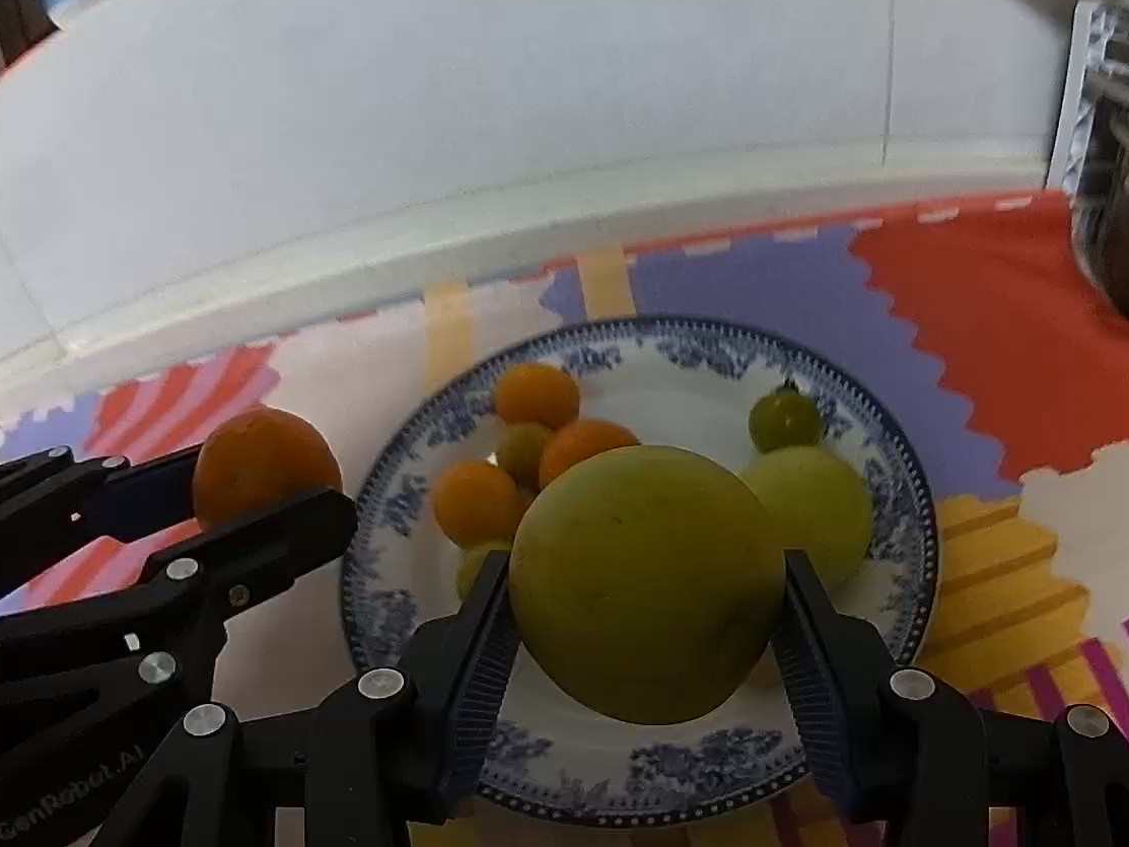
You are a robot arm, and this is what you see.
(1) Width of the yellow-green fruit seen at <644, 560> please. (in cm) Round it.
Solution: 4
